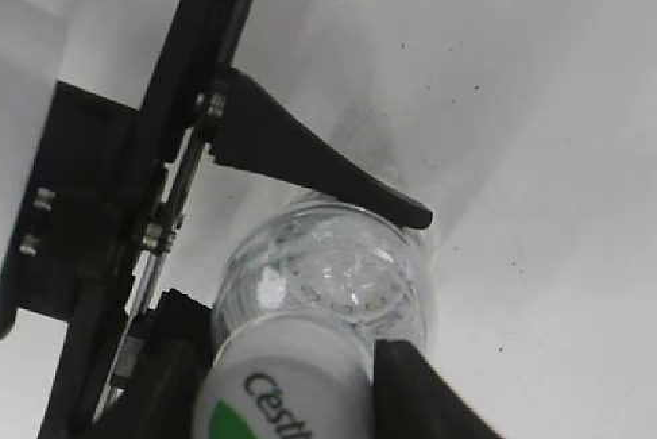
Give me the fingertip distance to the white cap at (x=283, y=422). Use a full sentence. Right now, the white cap at (x=283, y=422) is 1.7 centimetres from the gripper tips.
